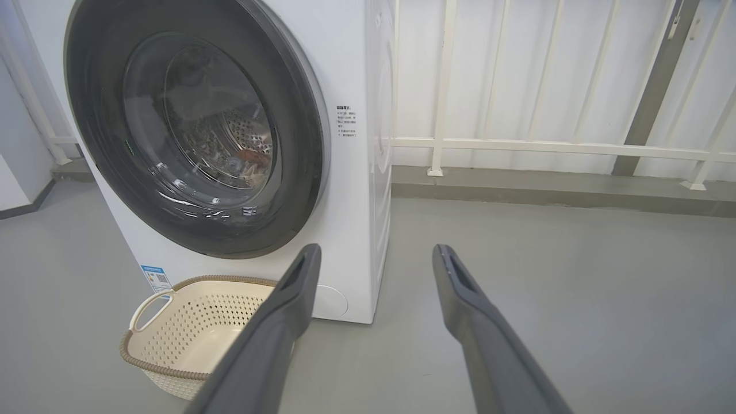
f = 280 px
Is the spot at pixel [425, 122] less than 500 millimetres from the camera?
No
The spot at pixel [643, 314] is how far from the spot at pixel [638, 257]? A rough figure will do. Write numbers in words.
Two hundred seventy-five millimetres
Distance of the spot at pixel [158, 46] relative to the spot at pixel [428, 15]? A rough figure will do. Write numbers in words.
Nine hundred thirty-six millimetres
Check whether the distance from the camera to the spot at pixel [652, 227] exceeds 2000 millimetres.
No
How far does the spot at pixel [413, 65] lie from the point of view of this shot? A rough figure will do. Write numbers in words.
One thousand one hundred ten millimetres
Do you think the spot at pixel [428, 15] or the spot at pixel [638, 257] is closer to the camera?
The spot at pixel [638, 257]
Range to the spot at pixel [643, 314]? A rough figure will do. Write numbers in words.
Six hundred thirty-nine millimetres
